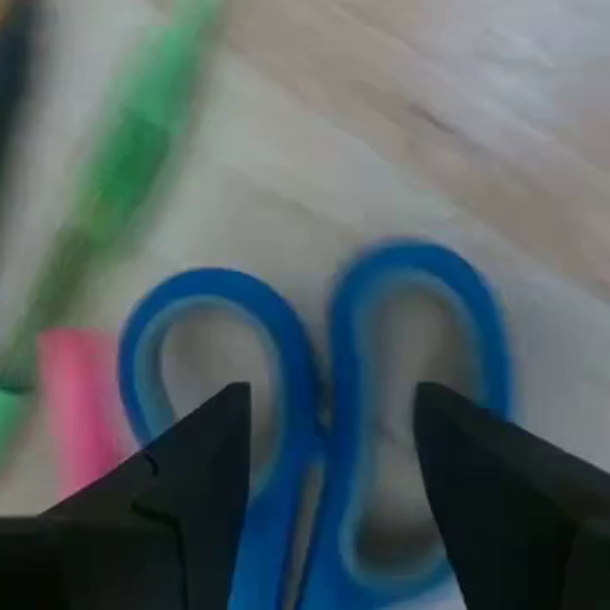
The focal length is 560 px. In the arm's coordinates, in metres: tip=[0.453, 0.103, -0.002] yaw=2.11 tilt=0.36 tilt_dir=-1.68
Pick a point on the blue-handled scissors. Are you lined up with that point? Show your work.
Blue-handled scissors: at (316, 428)
Going straight down, the gripper lands at: (337, 403)
Offset right in the image ≈ -0.003 m
Offset up in the image ≈ -0.005 m
Image right, in the arm's axes = (cos(yaw), sin(yaw)) = (cos(2.11), sin(2.11)) = (-0.513, 0.858)
Image up, in the arm's axes = (-sin(yaw), cos(yaw)) = (-0.858, -0.513)
Move = offset right * image right + offset up * image up = -0.003 * (-0.513, 0.858) + (-0.005) * (-0.858, -0.513) = (0.006, 0.000) m
Goal = tip + move = (0.453, 0.103) + (0.006, 0.000) = (0.459, 0.103) m
Distance to move = sqrt(0.006^2 + 0.000^2) = 0.006 m
Lined up (within 0.02 m)? 0.006 < 0.02, so yes
